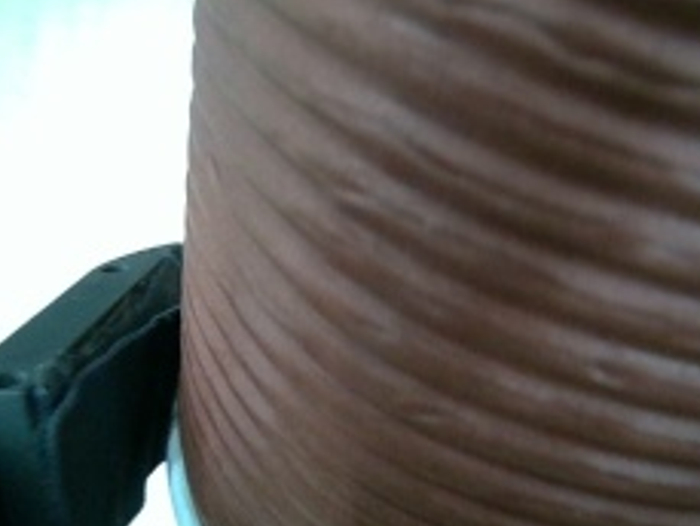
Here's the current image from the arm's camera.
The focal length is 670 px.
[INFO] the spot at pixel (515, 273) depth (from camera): 38 millimetres
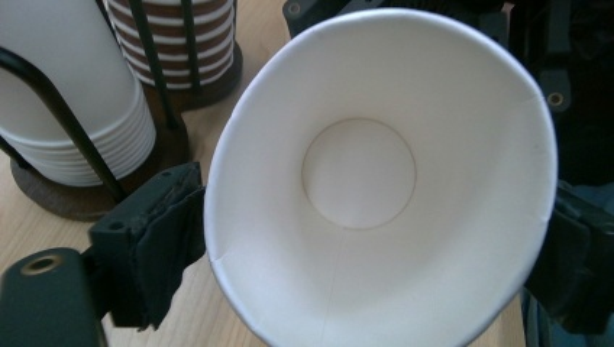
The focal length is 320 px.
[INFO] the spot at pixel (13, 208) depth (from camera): 194 millimetres
